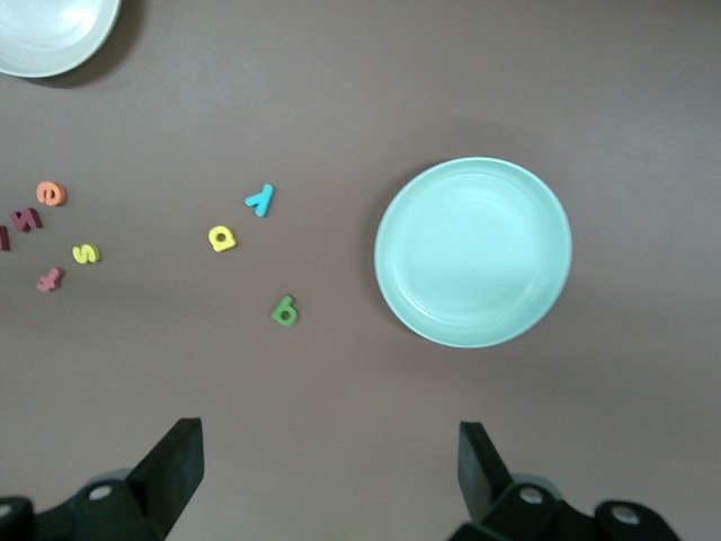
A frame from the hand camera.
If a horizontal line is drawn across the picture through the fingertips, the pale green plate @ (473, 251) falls above it.
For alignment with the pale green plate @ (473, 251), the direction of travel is right.
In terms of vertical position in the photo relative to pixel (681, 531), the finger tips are further up.
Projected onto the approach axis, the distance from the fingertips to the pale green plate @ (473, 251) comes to 307 millimeters.
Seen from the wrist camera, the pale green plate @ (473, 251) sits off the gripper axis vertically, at 46 millimeters up.
